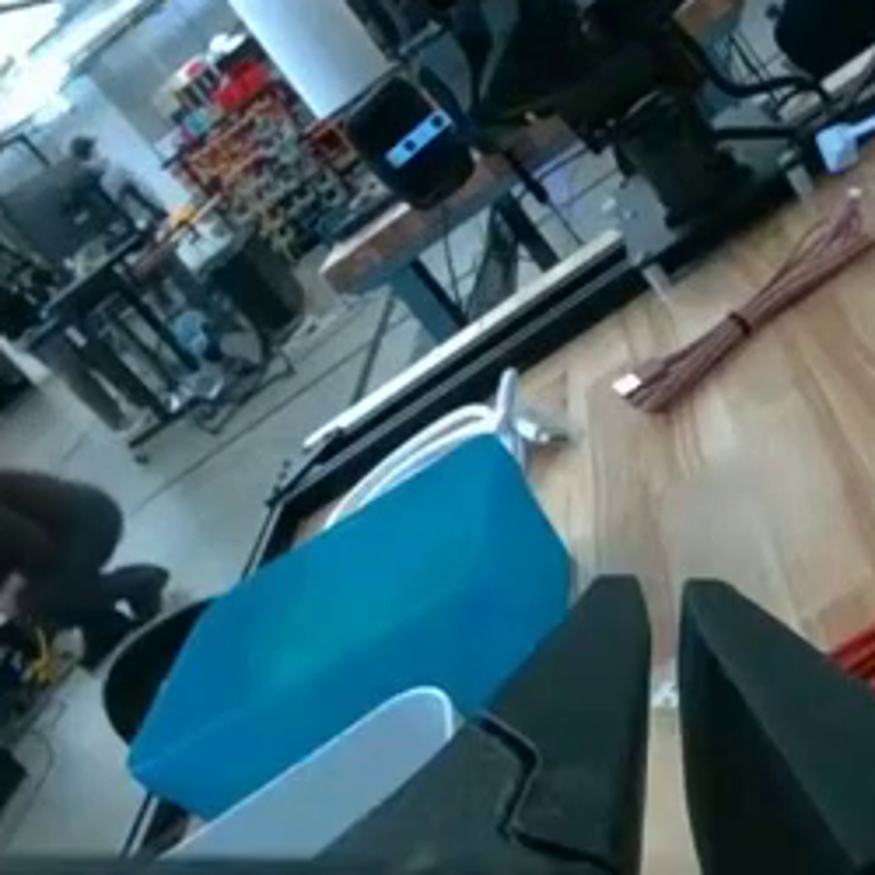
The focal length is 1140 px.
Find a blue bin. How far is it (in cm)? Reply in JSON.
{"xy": [428, 610], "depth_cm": 42.2}
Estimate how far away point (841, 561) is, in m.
0.41
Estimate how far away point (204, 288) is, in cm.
528.5
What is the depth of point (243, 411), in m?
5.35
